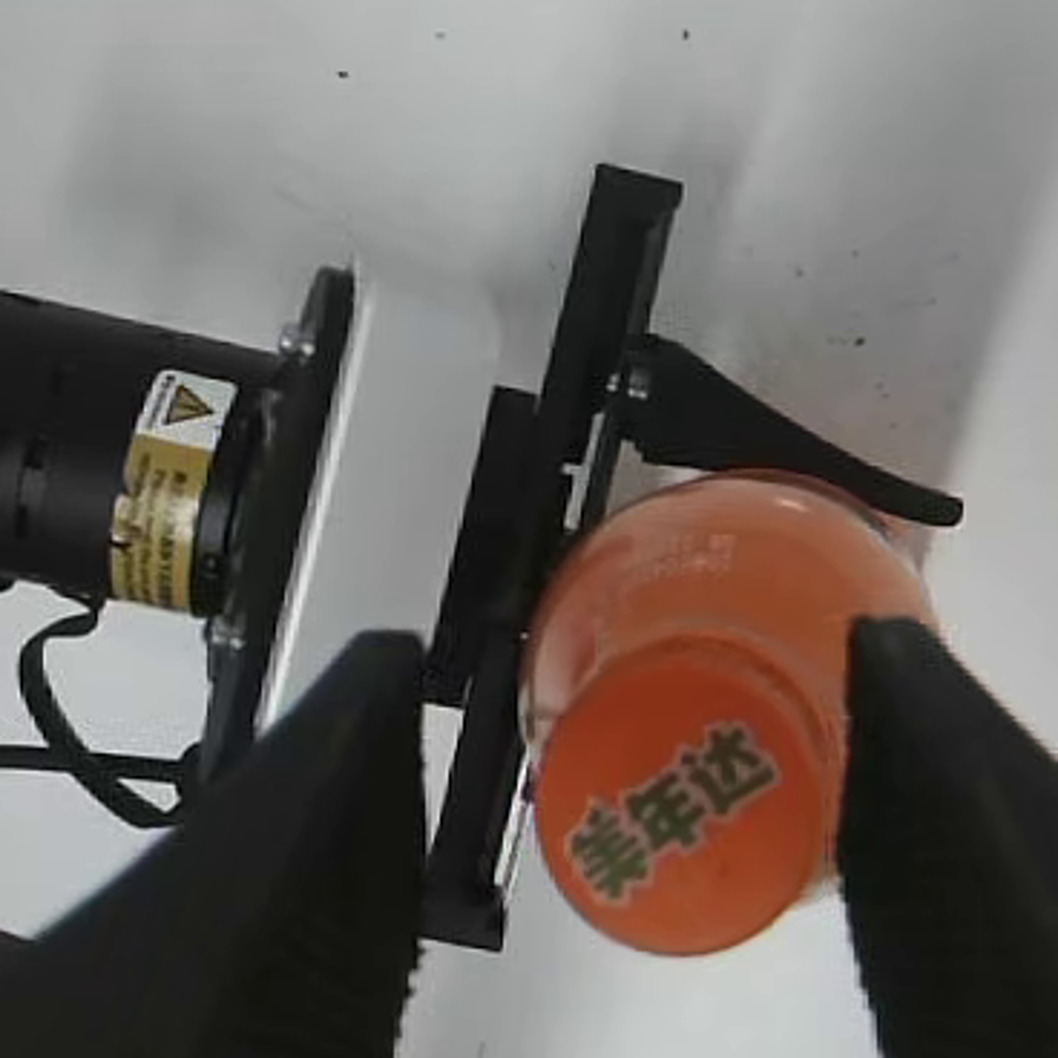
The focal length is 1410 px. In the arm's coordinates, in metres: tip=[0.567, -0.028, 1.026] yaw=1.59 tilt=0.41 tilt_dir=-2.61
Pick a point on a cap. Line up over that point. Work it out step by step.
Cap: at (679, 826)
Going straight down, the gripper lands at: (665, 689)
Offset right in the picture ≈ 0.002 m
Offset up in the picture ≈ -0.013 m
Picture right, in the arm's axes = (cos(yaw), sin(yaw)) = (cos(1.59), sin(1.59)) = (-0.019, 1.000)
Picture up, in the arm's axes = (-sin(yaw), cos(yaw)) = (-1.000, -0.019)
Move = offset right * picture right + offset up * picture up = 0.002 * (-0.019, 1.000) + (-0.013) * (-1.000, -0.019) = (0.013, 0.002) m
Goal = tip + move = (0.567, -0.028) + (0.013, 0.002) = (0.580, -0.026) m
Distance to move = sqrt(0.013^2 + 0.002^2) = 0.013 m
Lined up already (within 0.02 m)? 0.013 < 0.02, so yes
